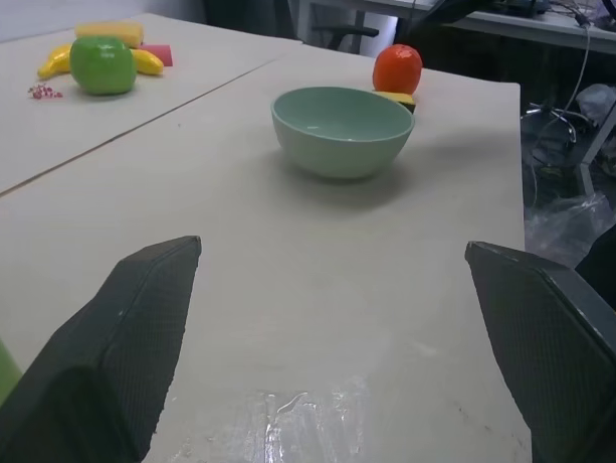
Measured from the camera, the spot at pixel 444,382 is 8.4 inches away.
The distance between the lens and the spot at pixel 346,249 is 11.5 inches.
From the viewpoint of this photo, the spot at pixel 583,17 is 42.8 inches away.
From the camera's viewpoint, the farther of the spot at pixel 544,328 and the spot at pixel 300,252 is the spot at pixel 300,252.
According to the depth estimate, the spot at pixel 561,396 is 2.6 inches from the camera.
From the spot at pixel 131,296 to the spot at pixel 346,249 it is 9.2 inches.
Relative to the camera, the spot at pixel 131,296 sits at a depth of 2.6 inches.
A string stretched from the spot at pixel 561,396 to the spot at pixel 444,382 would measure 6.3 inches.
